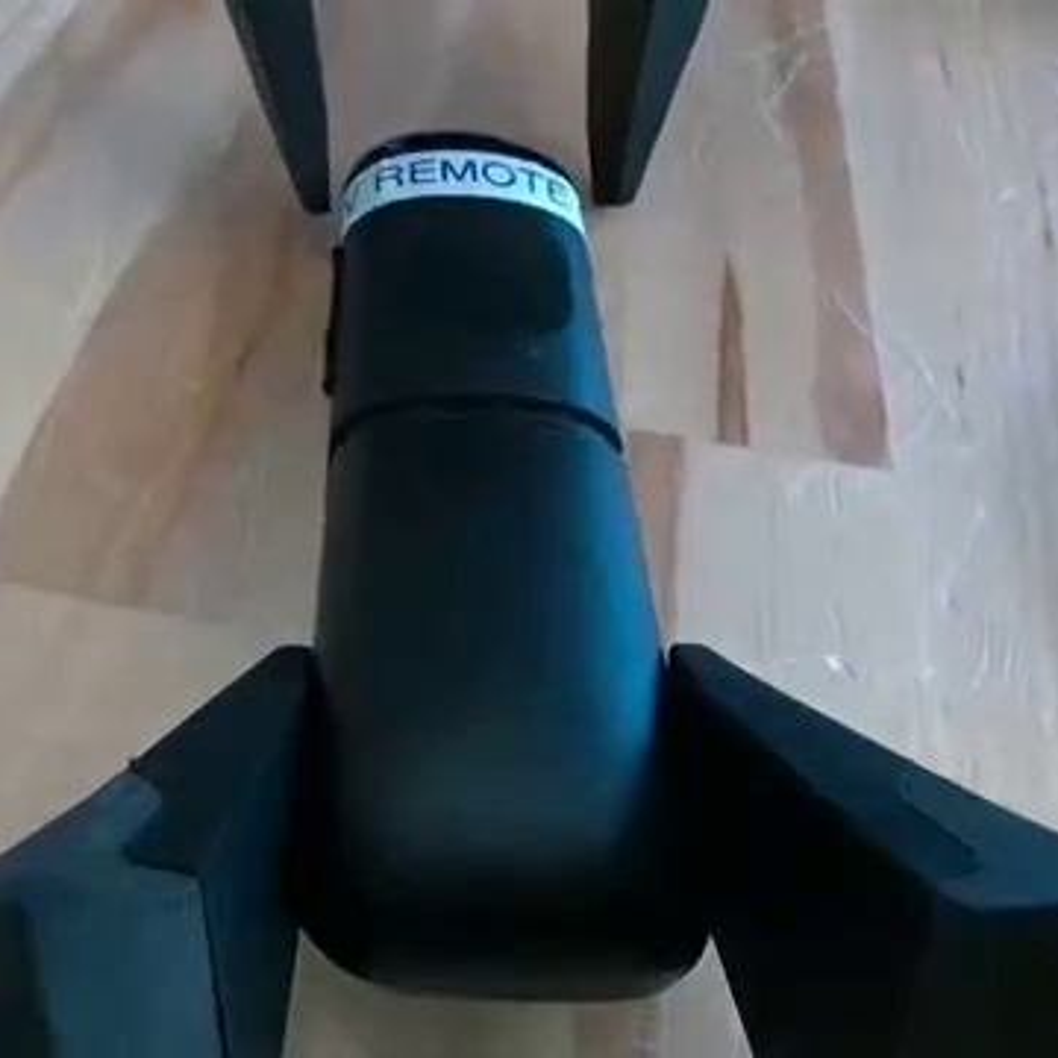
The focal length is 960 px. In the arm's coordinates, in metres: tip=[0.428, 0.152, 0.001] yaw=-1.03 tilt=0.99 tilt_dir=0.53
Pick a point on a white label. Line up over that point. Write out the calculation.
White label: pixel (430, 174)
Where the gripper would land: (511, 691)
Error right in the picture ≈ -0.010 m
Error up in the picture ≈ 0.083 m
Picture right, in the arm's axes = (cos(yaw), sin(yaw)) = (cos(-1.03), sin(-1.03)) = (0.515, -0.857)
Picture up, in the arm's axes = (-sin(yaw), cos(yaw)) = (0.857, 0.515)
Move = error right × picture right + error up × picture up = -0.010 × (0.515, -0.857) + 0.083 × (0.857, 0.515) = (0.066, 0.051) m
New position = tip + move = (0.428, 0.152) + (0.066, 0.051) = (0.494, 0.203) m
Distance to move = √(0.066² + 0.051²) = 0.083 m
Lined up before the move (within 0.02 m)? 0.083 ≥ 0.02, so no
